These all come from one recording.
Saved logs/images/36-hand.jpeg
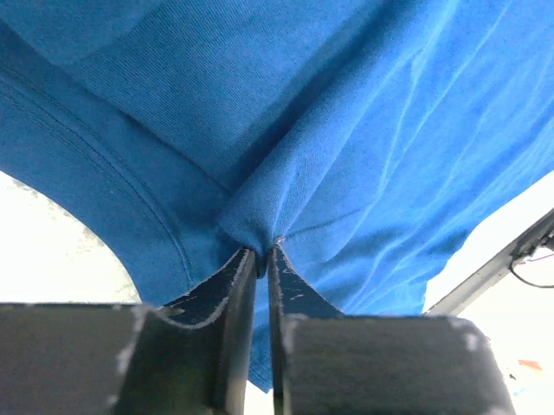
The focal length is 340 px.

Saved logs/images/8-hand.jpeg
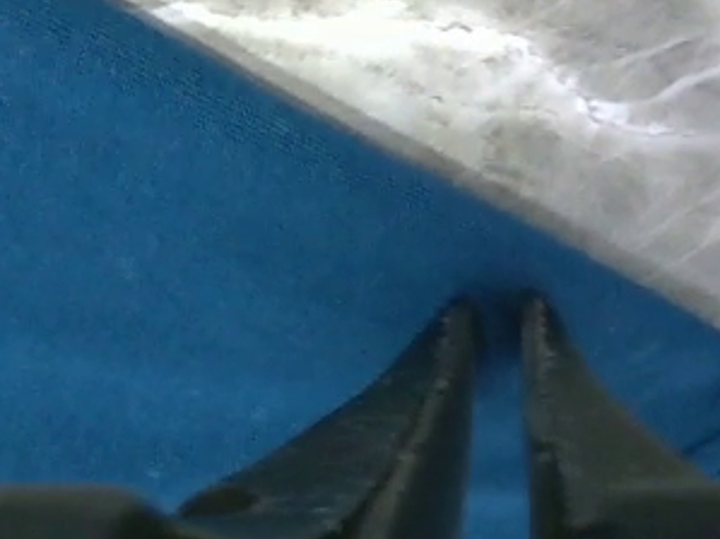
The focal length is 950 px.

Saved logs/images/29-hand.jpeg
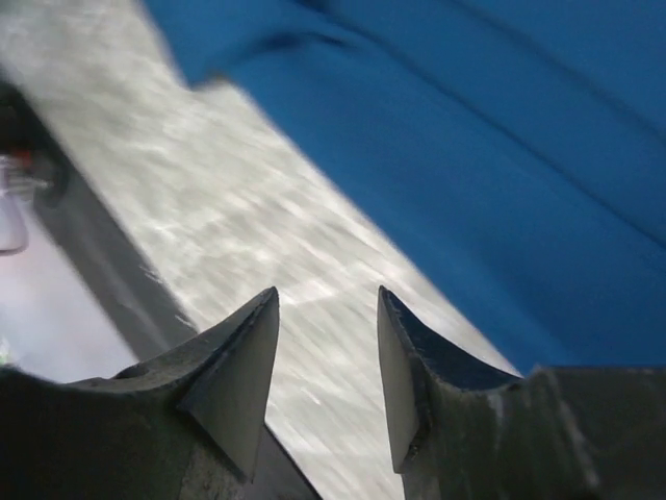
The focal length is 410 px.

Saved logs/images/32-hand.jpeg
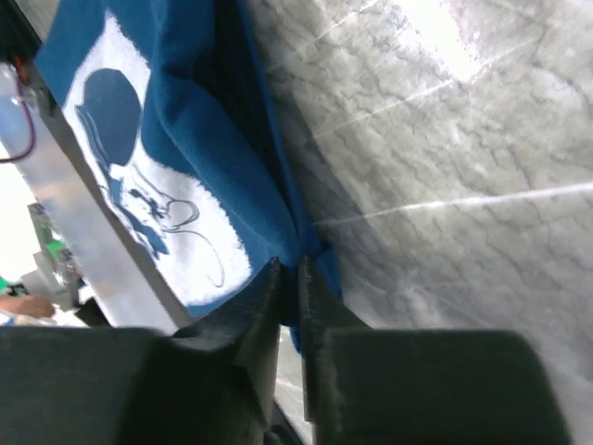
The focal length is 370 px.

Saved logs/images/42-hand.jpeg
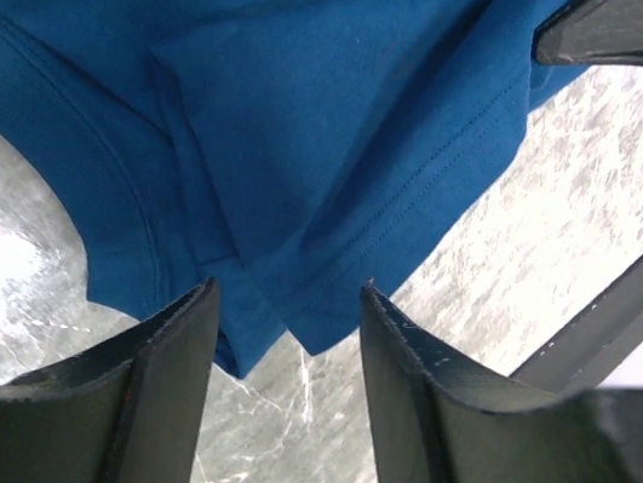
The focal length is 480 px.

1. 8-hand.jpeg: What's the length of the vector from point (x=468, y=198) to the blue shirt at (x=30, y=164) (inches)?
2.3
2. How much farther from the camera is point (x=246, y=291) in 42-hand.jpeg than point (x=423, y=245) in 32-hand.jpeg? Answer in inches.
1.8
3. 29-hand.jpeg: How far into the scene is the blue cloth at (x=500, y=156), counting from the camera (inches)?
8.0
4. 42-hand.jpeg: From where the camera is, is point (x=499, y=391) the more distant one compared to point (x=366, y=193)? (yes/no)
no
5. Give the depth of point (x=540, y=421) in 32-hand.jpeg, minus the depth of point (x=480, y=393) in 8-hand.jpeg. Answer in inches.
-5.2
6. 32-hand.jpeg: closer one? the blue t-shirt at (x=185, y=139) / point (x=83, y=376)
point (x=83, y=376)
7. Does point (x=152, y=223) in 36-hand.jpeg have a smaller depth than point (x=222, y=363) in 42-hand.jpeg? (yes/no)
yes
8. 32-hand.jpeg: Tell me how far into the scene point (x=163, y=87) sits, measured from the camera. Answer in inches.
5.5
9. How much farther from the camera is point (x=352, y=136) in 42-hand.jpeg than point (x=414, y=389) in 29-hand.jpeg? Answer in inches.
4.3
